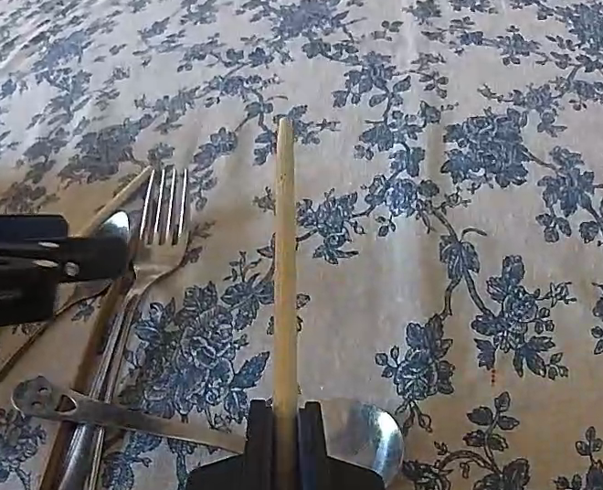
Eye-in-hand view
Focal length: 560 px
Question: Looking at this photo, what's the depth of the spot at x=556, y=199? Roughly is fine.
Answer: around 26 cm

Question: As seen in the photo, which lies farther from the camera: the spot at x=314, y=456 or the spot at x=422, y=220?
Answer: the spot at x=422, y=220

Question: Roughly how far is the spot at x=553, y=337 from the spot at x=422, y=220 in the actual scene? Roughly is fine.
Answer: around 8 cm

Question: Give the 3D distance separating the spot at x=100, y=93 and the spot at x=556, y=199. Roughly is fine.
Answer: around 32 cm

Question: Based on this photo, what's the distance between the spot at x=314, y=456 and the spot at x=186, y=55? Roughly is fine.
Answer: around 37 cm

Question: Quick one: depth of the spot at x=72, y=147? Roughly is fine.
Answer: around 35 cm

